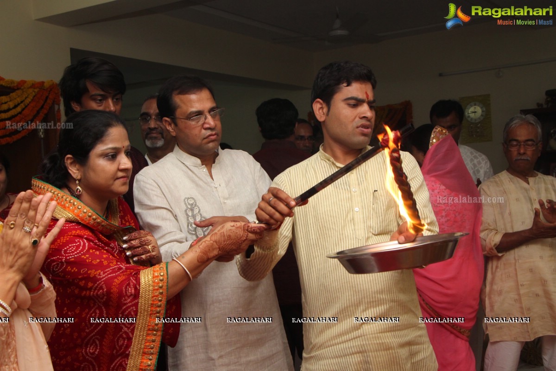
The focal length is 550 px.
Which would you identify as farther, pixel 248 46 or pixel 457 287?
pixel 248 46

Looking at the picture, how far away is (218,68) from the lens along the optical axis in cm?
743

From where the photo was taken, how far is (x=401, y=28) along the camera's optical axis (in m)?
7.77

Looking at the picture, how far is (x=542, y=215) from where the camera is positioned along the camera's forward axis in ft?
11.0

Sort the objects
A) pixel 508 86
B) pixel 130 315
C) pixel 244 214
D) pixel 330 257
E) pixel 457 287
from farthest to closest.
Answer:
pixel 508 86, pixel 457 287, pixel 244 214, pixel 130 315, pixel 330 257

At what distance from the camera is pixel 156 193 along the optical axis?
2145 mm

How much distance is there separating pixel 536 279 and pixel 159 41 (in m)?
5.06

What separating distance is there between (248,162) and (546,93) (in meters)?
5.88

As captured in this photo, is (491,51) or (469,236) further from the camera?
(491,51)

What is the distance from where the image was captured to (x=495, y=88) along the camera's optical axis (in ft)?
25.3

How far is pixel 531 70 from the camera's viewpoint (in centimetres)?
745

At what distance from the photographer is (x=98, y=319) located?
1.88 metres

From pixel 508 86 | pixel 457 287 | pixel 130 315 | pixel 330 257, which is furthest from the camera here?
pixel 508 86

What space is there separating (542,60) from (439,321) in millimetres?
5744

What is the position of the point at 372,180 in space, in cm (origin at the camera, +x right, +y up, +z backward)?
(35, 2, -201)

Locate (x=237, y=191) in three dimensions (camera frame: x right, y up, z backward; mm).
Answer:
(-173, -27, -2322)

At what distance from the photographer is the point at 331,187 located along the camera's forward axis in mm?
2006

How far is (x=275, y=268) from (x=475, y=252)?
3.59ft

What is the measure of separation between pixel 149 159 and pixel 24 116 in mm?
2308

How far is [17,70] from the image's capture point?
5047mm

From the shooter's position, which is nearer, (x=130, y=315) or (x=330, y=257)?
(x=330, y=257)

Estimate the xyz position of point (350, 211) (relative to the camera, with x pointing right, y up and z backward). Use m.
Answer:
(0.26, -0.09, -1.95)

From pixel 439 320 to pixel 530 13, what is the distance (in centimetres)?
560
